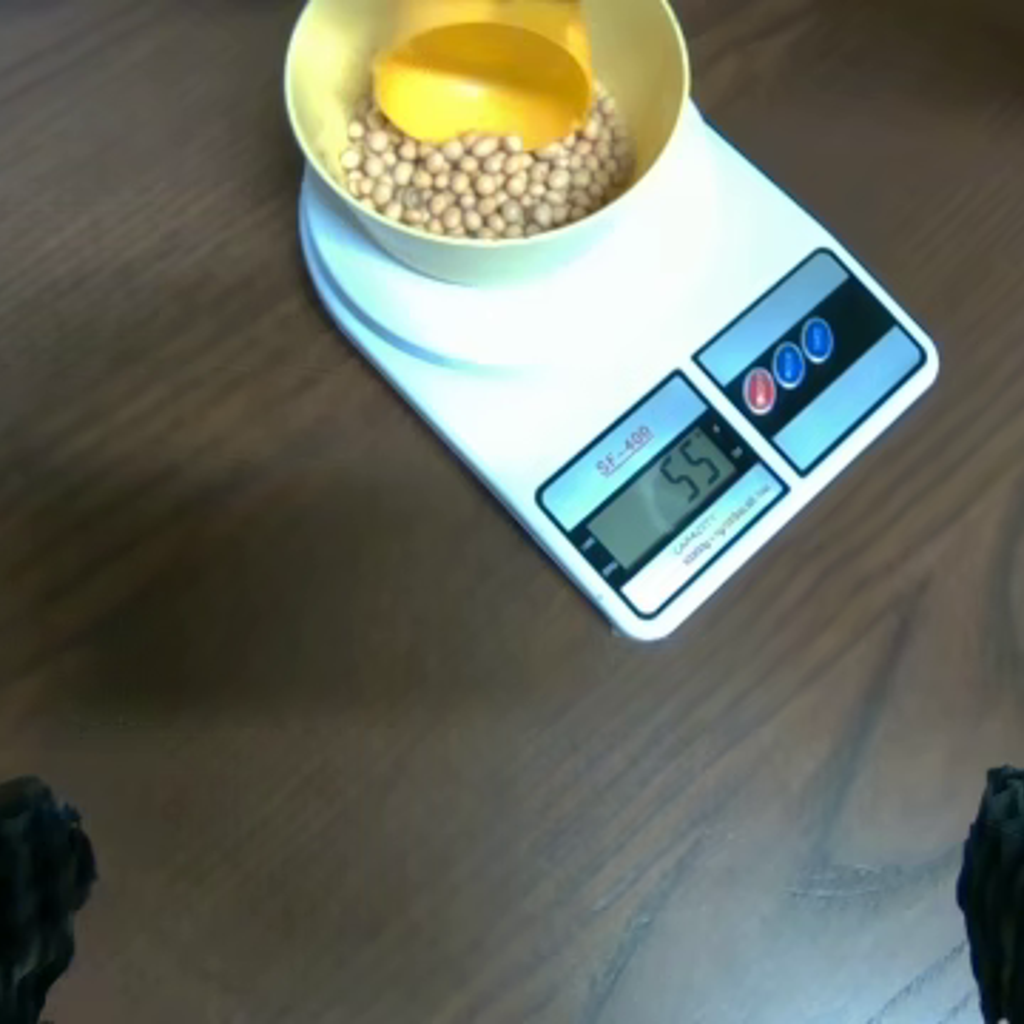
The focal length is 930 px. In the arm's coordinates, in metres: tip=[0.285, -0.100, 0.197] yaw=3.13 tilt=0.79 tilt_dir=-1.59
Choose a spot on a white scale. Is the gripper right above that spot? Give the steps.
White scale: pixel (658, 388)
Spot straight below the gripper: (518, 835)
Gap right in the picture ~ 0.044 m
Gap up in the picture ~ 0.142 m
Picture right, in the arm's axes = (cos(yaw), sin(yaw)) = (cos(3.13), sin(3.13)) = (-1.000, 0.012)
Picture up, in the arm's axes = (-sin(yaw), cos(yaw)) = (-0.012, -1.000)
Move = gap right * picture right + gap up * picture up = 0.044 * (-1.000, 0.012) + 0.142 * (-0.012, -1.000) = (-0.046, -0.141) m
Goal = tip + move = (0.285, -0.100) + (-0.046, -0.141) = (0.239, -0.241) m
Length of the move = sqrt((-0.046)**2 + (-0.141)**2) = 0.148 m
Lined up (within 0.02 m)? 0.148 >= 0.02, so no
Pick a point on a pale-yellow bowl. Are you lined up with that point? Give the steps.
Pale-yellow bowl: pixel (527, 257)
Spot straight below the gripper: (518, 835)
Gap right in the picture ~ 0.000 m
Gap up in the picture ~ 0.157 m
Picture right, in the arm's axes = (cos(yaw), sin(yaw)) = (cos(3.13), sin(3.13)) = (-1.000, 0.012)
Picture up, in the arm's axes = (-sin(yaw), cos(yaw)) = (-0.012, -1.000)
Move = gap right * picture right + gap up * picture up = 0.000 * (-1.000, 0.012) + 0.157 * (-0.012, -1.000) = (-0.002, -0.157) m
Goal = tip + move = (0.285, -0.100) + (-0.002, -0.157) = (0.283, -0.257) m
Length of the move = sqrt((-0.002)**2 + (-0.157)**2) = 0.157 m
Lined up (within 0.02 m)? 0.157 >= 0.02, so no
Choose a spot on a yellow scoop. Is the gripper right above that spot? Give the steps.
Yellow scoop: pixel (482, 69)
Spot straight below the gripper: (518, 835)
Gap right in the picture ~ -0.016 m
Gap up in the picture ~ 0.236 m
Picture right, in the arm's axes = (cos(yaw), sin(yaw)) = (cos(3.13), sin(3.13)) = (-1.000, 0.012)
Picture up, in the arm's axes = (-sin(yaw), cos(yaw)) = (-0.012, -1.000)
Move = gap right * picture right + gap up * picture up = -0.016 * (-1.000, 0.012) + 0.236 * (-0.012, -1.000) = (0.013, -0.236) m
Goal = tip + move = (0.285, -0.100) + (0.013, -0.236) = (0.298, -0.336) m
Length of the move = sqrt(0.013**2 + (-0.236)**2) = 0.236 m
Lined up (within 0.02 m)? 0.236 >= 0.02, so no
